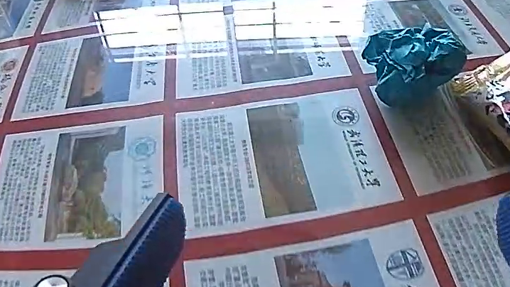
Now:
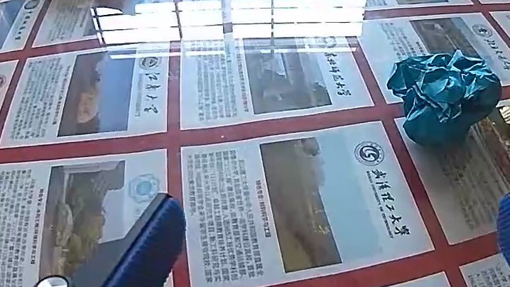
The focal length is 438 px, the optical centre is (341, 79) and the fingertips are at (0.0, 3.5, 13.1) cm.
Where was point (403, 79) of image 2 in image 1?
[375, 48]
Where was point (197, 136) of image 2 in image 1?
[191, 103]
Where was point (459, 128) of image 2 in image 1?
[425, 89]
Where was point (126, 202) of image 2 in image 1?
[126, 161]
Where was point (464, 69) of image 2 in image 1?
[431, 37]
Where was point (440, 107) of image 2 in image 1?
[404, 69]
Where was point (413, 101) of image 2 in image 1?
[383, 68]
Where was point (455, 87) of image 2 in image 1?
[419, 52]
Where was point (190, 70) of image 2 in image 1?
[186, 49]
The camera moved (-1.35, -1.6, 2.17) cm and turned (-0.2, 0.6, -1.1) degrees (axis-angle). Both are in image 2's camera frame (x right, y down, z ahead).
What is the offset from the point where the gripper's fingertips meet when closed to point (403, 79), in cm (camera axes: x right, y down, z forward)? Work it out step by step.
Match in image 1: (375, 48)
Lens distortion: small
With the camera's turn undone = (375, 48) rotated by (0.2, -0.6, 1.1) degrees = (371, 47)
Disparity in x = 371 - 403 = -32 px
Pixels from centre = 371 - 341 = 30 px
Depth = (focal length * move right - pixels from centre * move ahead) / disparity = (438 * (-1.35) - 30 * 2.17) / (-32) = (-591.3 - 65.1) / (-32) = -656.4 / (-32) = 20.5 cm
Right of the camera = (x - centre x) * depth / focal length = (403 - 341) * 20.5 / 438 = 2.9 cm
Down from the camera = (y - centre y) * depth / focal length = (79 - 79) * 20.5 / 438 = 0.0 cm
From the fingertips = (right, down, depth) - fingertips = (2.9, 0.0, 20.5) - (0.0, 3.5, 13.1) = (2.9, -3.5, 7.4) cm
Between the fingers? no
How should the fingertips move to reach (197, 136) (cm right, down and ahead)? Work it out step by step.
Match in image 1: (191, 103)
Lens distortion: small
With the camera's turn undone = (191, 103) rotated by (0.2, -0.6, 1.1) degrees = (185, 99)
Disparity in y = 99 - 136 = -37 px
Pixels from centre = 99 - 79 = 20 px
Depth = (focal length * move down - pixels from centre * move ahead) / disparity = (438 * (-1.6) - 20 * 2.17) / (-37) = (-700.8 - 43.4) / (-37) = -744.2 / (-37) = 20.1 cm
Right of the camera: about -6.9 cm
Down from the camera: about 2.7 cm
From the fingertips = (right, down, depth) - fingertips = (-6.9, 2.7, 20.1) - (0.0, 3.5, 13.1) = (-6.9, -0.8, 7.0) cm
Between the fingers? no
